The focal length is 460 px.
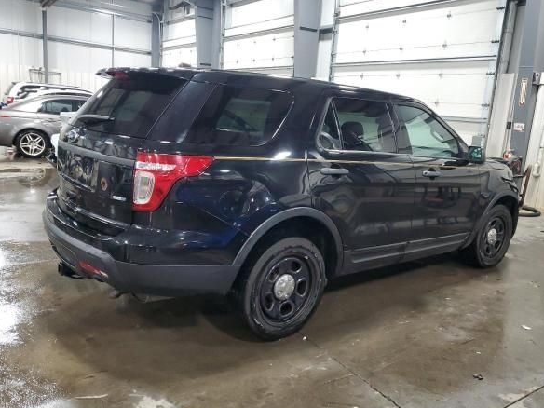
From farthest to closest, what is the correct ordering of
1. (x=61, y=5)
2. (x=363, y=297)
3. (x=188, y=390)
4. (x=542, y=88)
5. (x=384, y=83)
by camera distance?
(x=61, y=5)
(x=384, y=83)
(x=542, y=88)
(x=363, y=297)
(x=188, y=390)

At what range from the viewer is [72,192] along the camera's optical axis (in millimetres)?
2928

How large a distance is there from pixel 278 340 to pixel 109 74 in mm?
2155

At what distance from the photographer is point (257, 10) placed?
1403cm

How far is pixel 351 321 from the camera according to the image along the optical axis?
11.3 ft

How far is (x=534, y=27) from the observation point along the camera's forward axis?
7.27 meters

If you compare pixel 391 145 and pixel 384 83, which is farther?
pixel 384 83

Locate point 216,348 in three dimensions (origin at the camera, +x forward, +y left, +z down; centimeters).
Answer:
(294, 35, 93)

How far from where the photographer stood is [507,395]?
2608mm

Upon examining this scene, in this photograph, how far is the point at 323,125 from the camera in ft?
10.2

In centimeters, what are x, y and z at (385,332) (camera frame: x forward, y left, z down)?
(332, -82, 93)

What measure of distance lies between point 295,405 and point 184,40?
18199 mm

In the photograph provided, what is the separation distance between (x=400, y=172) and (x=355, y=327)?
122cm

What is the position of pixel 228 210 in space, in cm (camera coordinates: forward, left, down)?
(262, 25, 3)

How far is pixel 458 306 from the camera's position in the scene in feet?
12.6

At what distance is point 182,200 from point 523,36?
7266 mm

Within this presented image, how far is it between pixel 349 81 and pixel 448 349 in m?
9.24

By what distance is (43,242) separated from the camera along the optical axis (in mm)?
4783

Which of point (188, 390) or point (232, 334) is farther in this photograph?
point (232, 334)

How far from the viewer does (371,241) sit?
11.3 ft

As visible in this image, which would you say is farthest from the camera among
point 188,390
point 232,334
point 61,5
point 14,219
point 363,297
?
point 61,5

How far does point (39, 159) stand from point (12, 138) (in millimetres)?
718
